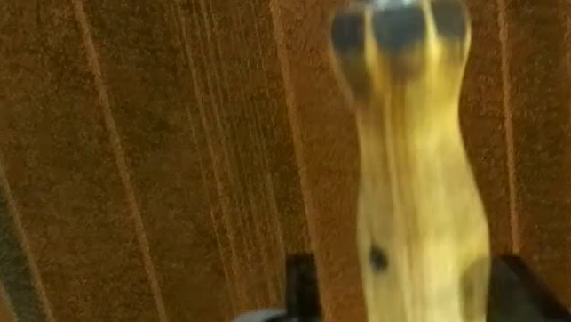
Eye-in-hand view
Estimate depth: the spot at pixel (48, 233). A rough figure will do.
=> 997 mm.
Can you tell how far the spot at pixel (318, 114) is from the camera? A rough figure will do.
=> 1017 mm.
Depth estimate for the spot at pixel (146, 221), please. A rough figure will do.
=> 1016 mm.
